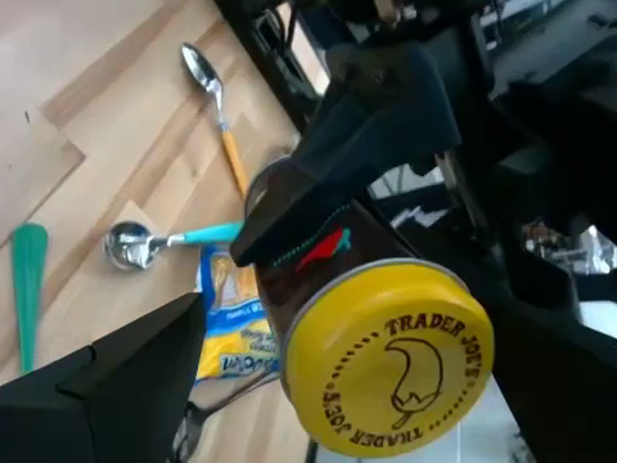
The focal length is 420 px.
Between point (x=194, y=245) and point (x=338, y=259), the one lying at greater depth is point (x=194, y=245).
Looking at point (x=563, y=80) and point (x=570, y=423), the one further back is point (x=563, y=80).
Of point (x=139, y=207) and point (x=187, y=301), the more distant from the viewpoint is point (x=139, y=207).
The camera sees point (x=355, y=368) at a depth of 84 mm.
